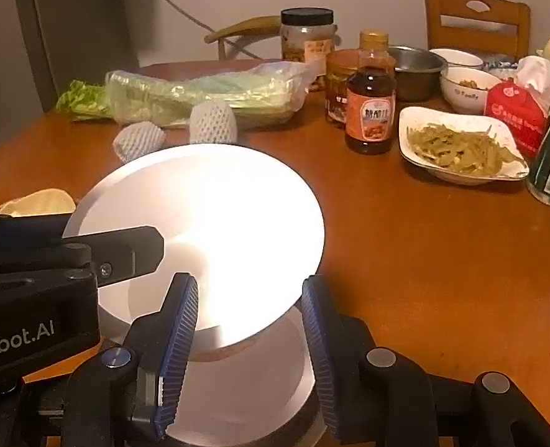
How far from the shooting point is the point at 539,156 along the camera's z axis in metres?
0.359

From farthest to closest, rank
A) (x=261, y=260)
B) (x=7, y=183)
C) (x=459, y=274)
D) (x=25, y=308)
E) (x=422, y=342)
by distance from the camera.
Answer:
(x=7, y=183) → (x=459, y=274) → (x=422, y=342) → (x=261, y=260) → (x=25, y=308)

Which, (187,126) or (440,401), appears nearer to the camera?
(440,401)

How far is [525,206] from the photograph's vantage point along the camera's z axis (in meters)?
0.373

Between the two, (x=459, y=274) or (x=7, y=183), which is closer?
(x=459, y=274)

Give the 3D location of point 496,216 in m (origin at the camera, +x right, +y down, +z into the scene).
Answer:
(0.239, -0.002, 0.364)

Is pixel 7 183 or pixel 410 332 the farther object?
pixel 7 183

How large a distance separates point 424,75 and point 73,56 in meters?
1.037

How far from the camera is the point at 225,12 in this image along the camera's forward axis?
4.346ft

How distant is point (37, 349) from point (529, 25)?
149.8cm

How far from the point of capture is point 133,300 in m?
0.163

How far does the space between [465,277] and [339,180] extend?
18.2 centimetres

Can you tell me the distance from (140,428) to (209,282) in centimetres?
11.3

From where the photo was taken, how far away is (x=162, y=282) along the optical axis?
0.574 ft

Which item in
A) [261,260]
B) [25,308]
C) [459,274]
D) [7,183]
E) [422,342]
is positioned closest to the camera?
[25,308]

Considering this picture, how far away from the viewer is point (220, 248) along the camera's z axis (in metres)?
0.190

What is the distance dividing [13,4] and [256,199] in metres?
1.000

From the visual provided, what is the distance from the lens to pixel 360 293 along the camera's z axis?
12.03 inches

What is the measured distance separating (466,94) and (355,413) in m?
0.564

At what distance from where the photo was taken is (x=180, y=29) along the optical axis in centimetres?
137.4

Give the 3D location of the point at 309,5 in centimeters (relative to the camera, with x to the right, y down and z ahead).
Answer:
(14.3, -82.6, 129.0)

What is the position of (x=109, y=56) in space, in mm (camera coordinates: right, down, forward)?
(-617, -616, 1239)

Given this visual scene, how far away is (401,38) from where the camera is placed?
4.376 ft
